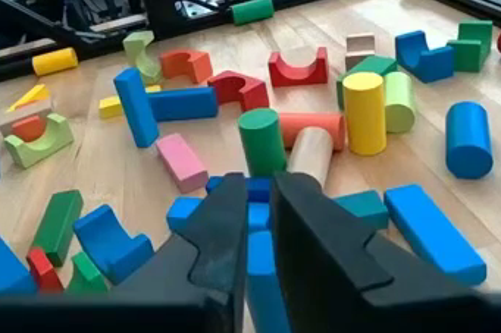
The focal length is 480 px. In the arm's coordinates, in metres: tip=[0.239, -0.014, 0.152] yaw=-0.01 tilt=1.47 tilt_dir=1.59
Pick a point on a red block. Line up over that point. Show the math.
Red block: pixel (287, 75)
Going straight down, the gripper lands: below the picture
Error right in the picture ≈ 0.043 m
Error up in the picture ≈ 0.379 m
Picture right, in the arm's axes = (cos(yaw), sin(yaw)) = (cos(-0.01), sin(-0.01)) = (1.000, -0.010)
Picture up, in the arm's axes = (-sin(yaw), cos(yaw)) = (0.010, 1.000)
Move = error right * picture right + error up * picture up = 0.043 * (1.000, -0.010) + 0.379 * (0.010, 1.000) = (0.047, 0.379) m
New position = tip + move = (0.239, -0.014) + (0.047, 0.379) = (0.286, 0.365) m
Distance to move = sqrt(0.047^2 + 0.379^2) = 0.382 m
Already lined up (within 0.02 m)? 0.382 >= 0.02, so no
